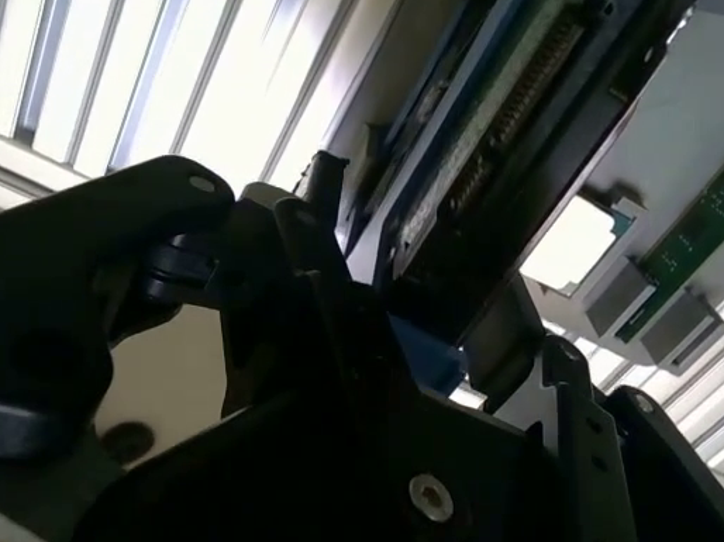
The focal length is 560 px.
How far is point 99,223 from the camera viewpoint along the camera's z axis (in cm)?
8.6

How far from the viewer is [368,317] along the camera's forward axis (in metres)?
0.093

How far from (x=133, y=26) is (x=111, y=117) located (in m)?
0.042

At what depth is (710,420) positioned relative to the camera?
12.54 inches

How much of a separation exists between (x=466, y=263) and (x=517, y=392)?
0.112 ft

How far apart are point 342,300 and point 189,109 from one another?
0.589 ft

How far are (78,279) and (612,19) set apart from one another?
8.0cm

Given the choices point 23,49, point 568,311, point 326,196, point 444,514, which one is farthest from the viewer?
point 568,311

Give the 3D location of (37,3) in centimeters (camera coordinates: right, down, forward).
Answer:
(-13.0, -10.7, 22.3)

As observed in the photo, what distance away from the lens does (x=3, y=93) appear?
0.801ft

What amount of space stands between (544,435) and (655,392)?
25.9 centimetres

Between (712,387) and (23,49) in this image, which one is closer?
(23,49)

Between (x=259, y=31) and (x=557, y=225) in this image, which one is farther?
(x=557, y=225)

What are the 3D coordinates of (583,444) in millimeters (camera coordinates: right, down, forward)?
(35, 27, 87)

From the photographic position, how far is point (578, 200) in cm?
23.7

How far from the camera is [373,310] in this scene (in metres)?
0.096

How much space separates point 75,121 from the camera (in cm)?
24.9

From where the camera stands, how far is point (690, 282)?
26.0 cm

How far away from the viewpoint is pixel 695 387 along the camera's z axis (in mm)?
306

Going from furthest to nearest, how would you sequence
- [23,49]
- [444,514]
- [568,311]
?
[568,311], [23,49], [444,514]

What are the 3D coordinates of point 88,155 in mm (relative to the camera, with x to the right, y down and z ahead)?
(-125, -53, 257)

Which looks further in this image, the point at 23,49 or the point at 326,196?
the point at 23,49

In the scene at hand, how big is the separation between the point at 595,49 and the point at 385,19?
0.157 meters
